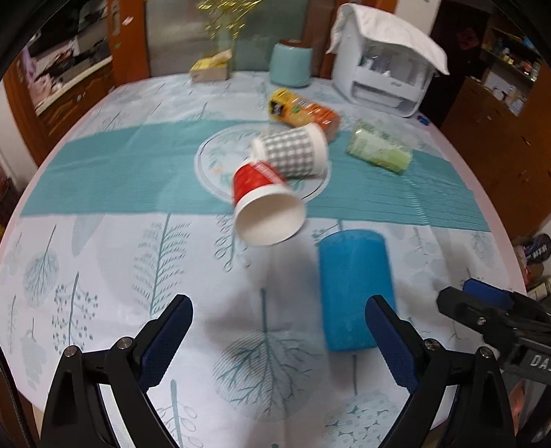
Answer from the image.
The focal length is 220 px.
- Is the green can @ (379, 150) nearer than 20 cm to the camera or not?
(a) Yes (b) No
- b
- The white appliance @ (382, 68) vs the teal runner @ (116, 172): how much deeper into the scene is the first?
(a) 14.6 cm (b) 7.5 cm (c) 3.8 cm
- a
- The blue plastic cup @ (353, 287): more than 20 cm from the lens or not?
(a) No (b) Yes
- a
- Is distance camera to the teal canister @ (291, 64) smaller than 20 cm?
(a) Yes (b) No
- b
